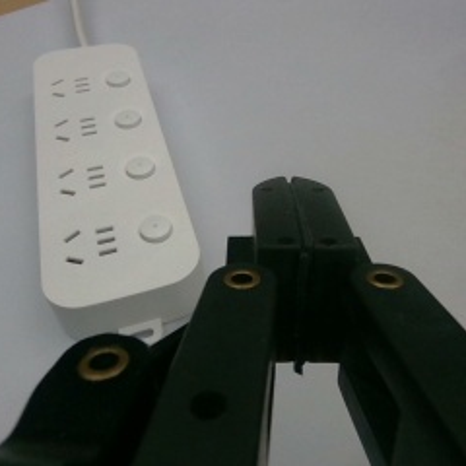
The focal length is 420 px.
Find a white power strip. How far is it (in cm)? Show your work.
Position in the image: (109, 175)
Opposite edges: (38, 174), (174, 169)
Apparent size = sqrt((174 - 38)^2 + (174 - 169)^2) = 136 px
Physical size: about 6.8 cm
Depth = focal length * physical size / apparent size = 420 * 6.8 / 136 = 21.0 cm
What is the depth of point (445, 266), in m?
0.229
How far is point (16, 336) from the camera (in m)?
0.191
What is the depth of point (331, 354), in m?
0.088
